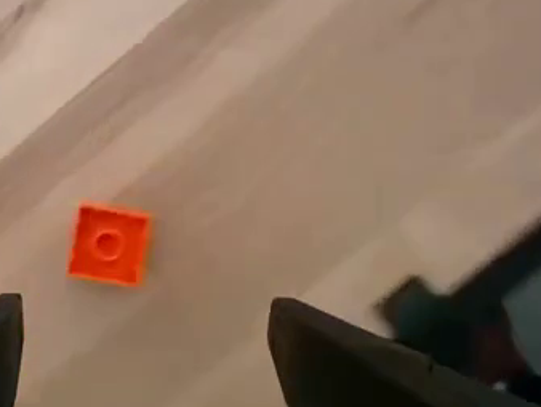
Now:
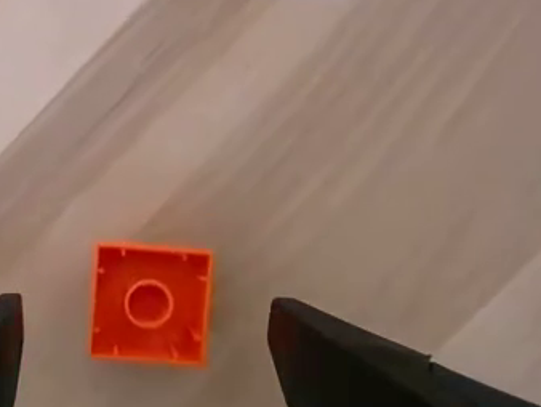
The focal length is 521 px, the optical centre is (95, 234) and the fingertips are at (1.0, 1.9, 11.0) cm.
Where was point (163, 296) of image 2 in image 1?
[117, 241]
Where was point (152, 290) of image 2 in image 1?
[111, 237]
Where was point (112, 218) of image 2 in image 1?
[92, 190]
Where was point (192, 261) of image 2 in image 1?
[137, 222]
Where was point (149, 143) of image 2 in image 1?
[122, 143]
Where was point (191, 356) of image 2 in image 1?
[131, 280]
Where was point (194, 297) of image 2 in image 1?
[136, 244]
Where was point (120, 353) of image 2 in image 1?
[87, 274]
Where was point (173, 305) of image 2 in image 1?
[123, 247]
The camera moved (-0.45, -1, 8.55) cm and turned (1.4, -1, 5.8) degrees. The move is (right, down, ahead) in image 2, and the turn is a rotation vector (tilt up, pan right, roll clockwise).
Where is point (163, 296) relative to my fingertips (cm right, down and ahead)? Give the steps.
Match in image 1: (117, 241)
Lens distortion: small
Corrected for the turn = (117, 241) rotated by (-1.4, 1, -5.8) degrees = (127, 251)
Disparity in y = 251 - 296 = -45 px
Pixels from centre = 251 - 234 = 17 px
Depth = (focal length * move down - pixels from centre * move ahead) / disparity = (521 * (-1) - 17 * 8.55) / (-45) = (-521 - 145.35) / (-45) = -666.35 / (-45) = 14.8 cm
Right of the camera = (x - centre x) * depth / focal length = (163 - 95) * 14.8 / 521 = 1.9 cm
Down from the camera = (y - centre y) * depth / focal length = (296 - 234) * 14.8 / 521 = 1.8 cm
From the fingertips = (right, down, depth) - fingertips = (1.9, 1.8, 14.8) - (1.0, 1.9, 11.0) = (0.9, -0.1, 3.8) cm
Is that point where the fingertips would close? no
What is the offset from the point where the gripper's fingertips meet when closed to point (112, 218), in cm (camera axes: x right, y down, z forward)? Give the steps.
Match in image 1: (92, 190)
Lens distortion: small
Corrected for the turn = (92, 190) rotated by (-1.4, 1, -5.8) degrees = (97, 203)
Disparity in x = 97 - 112 = -15 px
Pixels from centre = 97 - 95 = 2 px
Depth = (focal length * move right - pixels from centre * move ahead) / disparity = (521 * (-0.45) - 2 * 8.55) / (-15) = (-234.45 - 17.1) / (-15) = -251.55 / (-15) = 16.8 cm
Right of the camera = (x - centre x) * depth / focal length = (112 - 95) * 16.8 / 521 = 0.5 cm
Down from the camera = (y - centre y) * depth / focal length = (218 - 234) * 16.8 / 521 = -0.5 cm
From the fingertips = (right, down, depth) - fingertips = (0.5, -0.5, 16.8) - (1.0, 1.9, 11.0) = (-0.5, -2.4, 5.8) cm
Is that point where the fingertips would close? no
